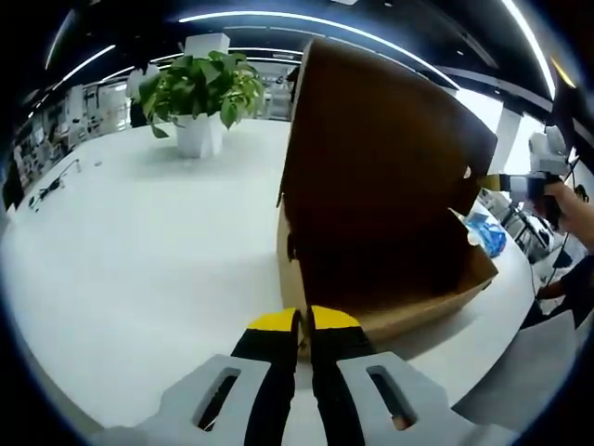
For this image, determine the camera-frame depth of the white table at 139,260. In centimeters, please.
20.0 cm
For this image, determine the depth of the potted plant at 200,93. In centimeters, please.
32.1 cm
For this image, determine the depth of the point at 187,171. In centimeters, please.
40.4 cm
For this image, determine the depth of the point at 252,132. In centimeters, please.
72.2 cm
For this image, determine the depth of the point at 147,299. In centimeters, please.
16.4 cm
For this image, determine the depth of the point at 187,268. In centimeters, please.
21.4 cm
